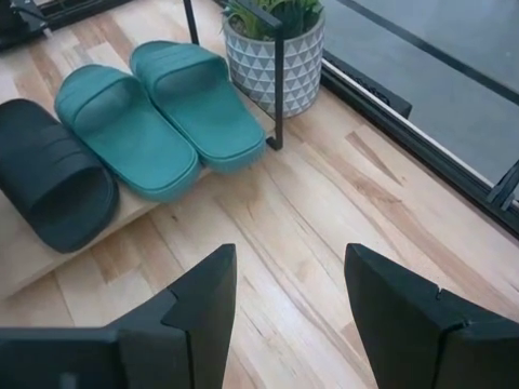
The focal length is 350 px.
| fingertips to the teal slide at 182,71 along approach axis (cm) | 36 |
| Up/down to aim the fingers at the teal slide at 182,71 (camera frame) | up |
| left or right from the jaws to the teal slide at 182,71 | left |
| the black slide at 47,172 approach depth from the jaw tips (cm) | 24 |
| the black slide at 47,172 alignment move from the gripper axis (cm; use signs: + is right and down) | [-22, 5] |
